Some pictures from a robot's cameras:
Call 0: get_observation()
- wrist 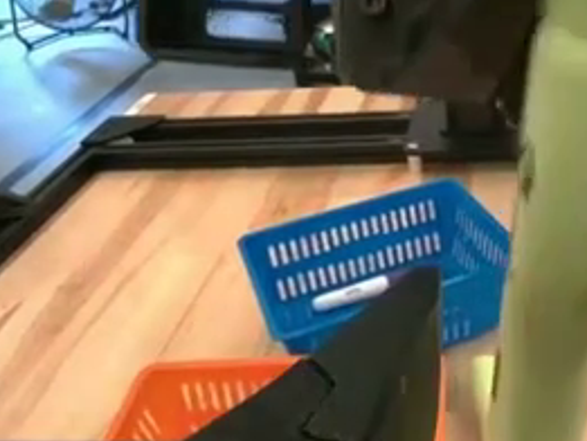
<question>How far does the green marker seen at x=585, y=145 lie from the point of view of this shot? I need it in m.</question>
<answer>0.090 meters, roughly.</answer>
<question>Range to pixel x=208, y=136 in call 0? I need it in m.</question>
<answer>Roughly 0.747 meters.</answer>
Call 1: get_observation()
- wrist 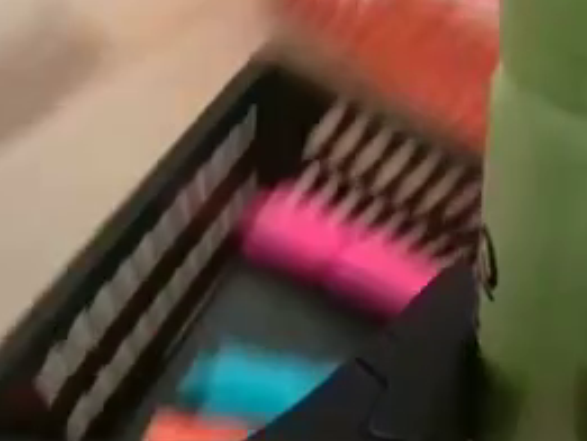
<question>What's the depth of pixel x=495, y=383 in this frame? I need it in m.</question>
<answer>Somewhere near 0.079 meters.</answer>
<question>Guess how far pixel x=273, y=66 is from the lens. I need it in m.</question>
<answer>Roughly 0.188 meters from the viewpoint.</answer>
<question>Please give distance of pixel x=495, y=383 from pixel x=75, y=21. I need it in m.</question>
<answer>They're about 0.208 meters apart.</answer>
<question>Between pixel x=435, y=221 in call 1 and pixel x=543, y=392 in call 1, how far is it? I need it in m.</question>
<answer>Straight line: 0.124 meters.</answer>
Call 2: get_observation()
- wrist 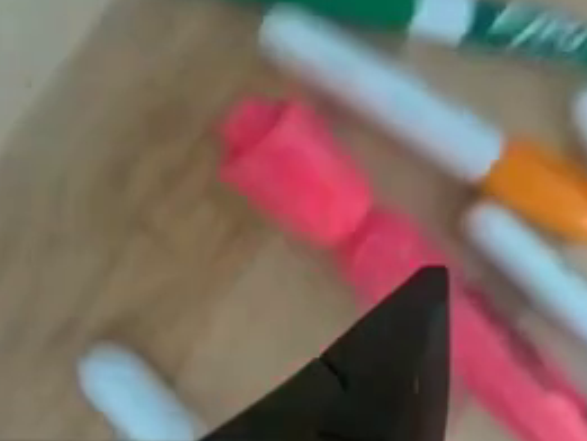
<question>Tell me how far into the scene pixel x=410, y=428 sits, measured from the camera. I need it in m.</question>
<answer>That's 0.072 meters.</answer>
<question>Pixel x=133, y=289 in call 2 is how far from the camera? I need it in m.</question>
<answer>Depth: 0.144 meters.</answer>
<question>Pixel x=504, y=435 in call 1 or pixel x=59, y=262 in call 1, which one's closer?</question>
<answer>Pixel x=504, y=435 in call 1 is nearer the lens.</answer>
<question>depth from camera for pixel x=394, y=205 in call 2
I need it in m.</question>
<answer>The camera is 0.149 meters from pixel x=394, y=205 in call 2.</answer>
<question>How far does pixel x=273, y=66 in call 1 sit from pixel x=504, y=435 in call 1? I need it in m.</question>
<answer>About 0.126 meters, straight-line.</answer>
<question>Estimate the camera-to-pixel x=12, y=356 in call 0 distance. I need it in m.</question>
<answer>0.524 meters from the camera.</answer>
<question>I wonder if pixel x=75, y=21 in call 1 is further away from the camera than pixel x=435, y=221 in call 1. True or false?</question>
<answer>true</answer>
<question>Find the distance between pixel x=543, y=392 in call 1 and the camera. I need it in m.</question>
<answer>The camera is 0.076 meters from pixel x=543, y=392 in call 1.</answer>
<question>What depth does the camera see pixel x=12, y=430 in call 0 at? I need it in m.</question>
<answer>0.462 meters.</answer>
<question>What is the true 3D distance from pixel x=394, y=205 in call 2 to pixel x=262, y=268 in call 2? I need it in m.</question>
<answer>~0.029 meters</answer>
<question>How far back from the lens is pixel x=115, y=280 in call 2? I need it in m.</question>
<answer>Maybe 0.143 meters.</answer>
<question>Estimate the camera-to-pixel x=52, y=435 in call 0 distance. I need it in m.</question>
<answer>Approximately 0.453 meters.</answer>
